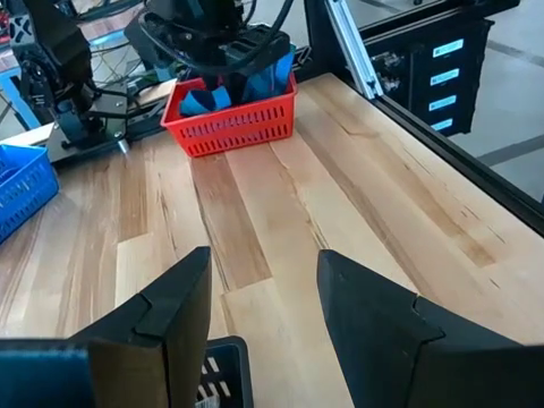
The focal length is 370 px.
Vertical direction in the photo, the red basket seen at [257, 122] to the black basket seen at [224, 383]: down.
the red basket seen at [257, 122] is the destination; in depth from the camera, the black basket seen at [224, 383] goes farther
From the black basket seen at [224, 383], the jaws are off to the right as seen in the photo.
